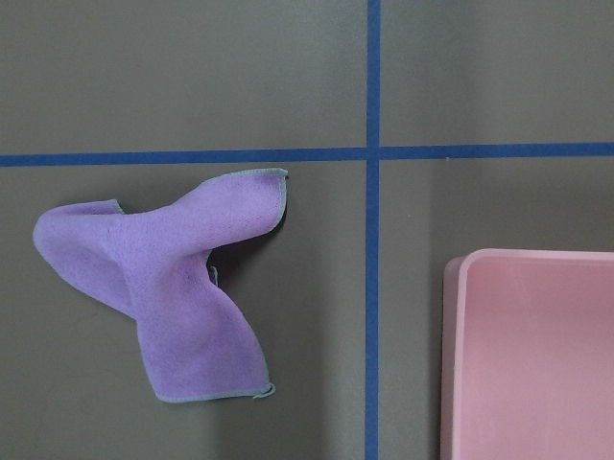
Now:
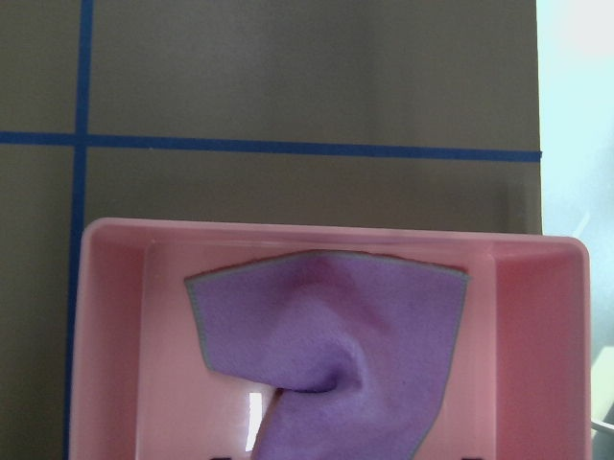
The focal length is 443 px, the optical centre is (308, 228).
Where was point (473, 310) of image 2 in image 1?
out of view
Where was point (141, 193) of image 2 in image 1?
[438, 207]
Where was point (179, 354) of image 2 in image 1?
[487, 381]
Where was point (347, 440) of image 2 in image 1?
out of view
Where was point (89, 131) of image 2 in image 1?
[381, 144]
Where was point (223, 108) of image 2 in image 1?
[527, 109]
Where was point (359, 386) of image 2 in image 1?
out of view
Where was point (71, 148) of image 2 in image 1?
[363, 161]
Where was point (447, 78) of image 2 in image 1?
out of view
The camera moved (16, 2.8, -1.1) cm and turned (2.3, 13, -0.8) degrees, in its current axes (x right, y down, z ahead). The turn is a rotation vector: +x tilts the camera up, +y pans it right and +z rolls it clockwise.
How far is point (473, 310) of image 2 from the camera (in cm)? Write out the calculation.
Same point in image 1: out of view, so can't triangulate
Depth by eye: about 38.1 cm
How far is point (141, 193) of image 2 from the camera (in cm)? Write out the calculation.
Same point in image 1: (438, 207)
Lens distortion: small
Without the rotation = (438, 207) rotated by (-2.3, -13, 0.8) degrees = (334, 226)
Disparity in x = 334 - 141 = 193 px
Pixels from centre = 334 - 308 = 26 px
Depth = (focal length * move right - pixels from centre * move ahead) / disparity = (443 * 16 - 26 * (-1.1)) / 193 = (7088 - (-28.6)) / 193 = 7116.6 / 193 = 36.9 cm
